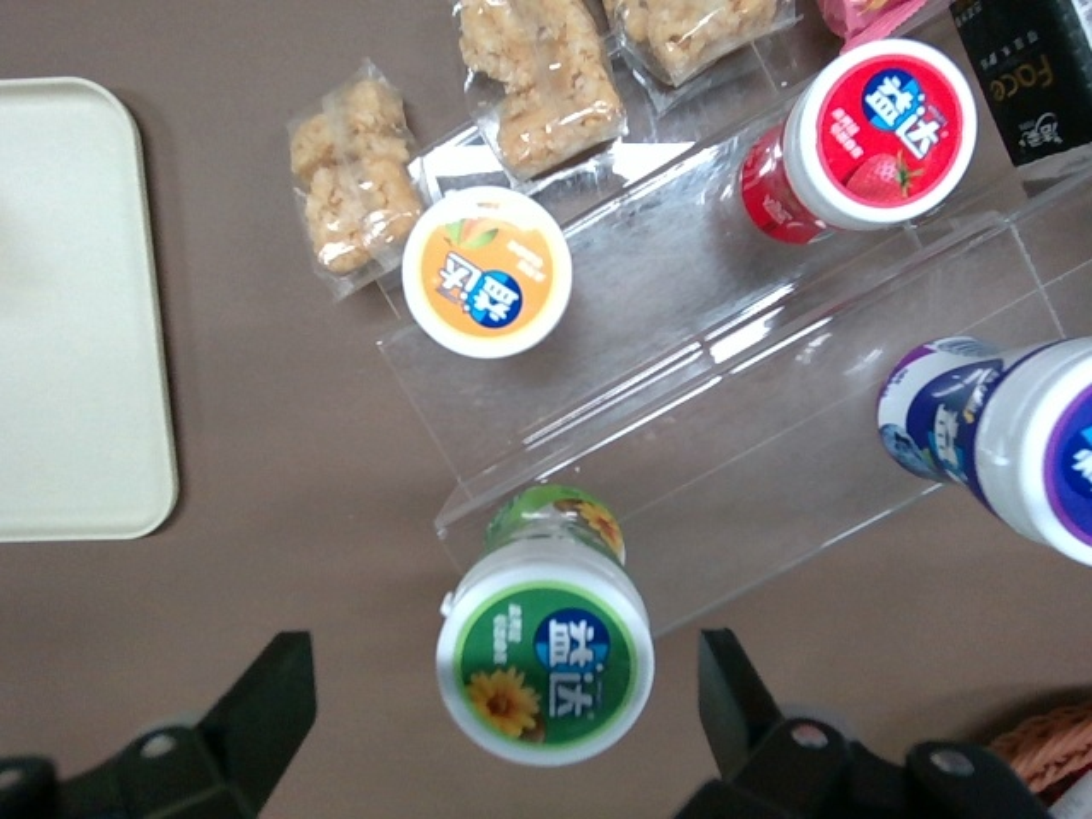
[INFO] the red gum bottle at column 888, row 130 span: 94 mm.
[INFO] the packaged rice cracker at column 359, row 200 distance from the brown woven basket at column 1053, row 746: 459 mm.
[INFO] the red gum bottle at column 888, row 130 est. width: 53 mm.
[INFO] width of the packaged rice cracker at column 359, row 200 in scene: 60 mm.
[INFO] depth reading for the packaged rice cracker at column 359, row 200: 324 mm.
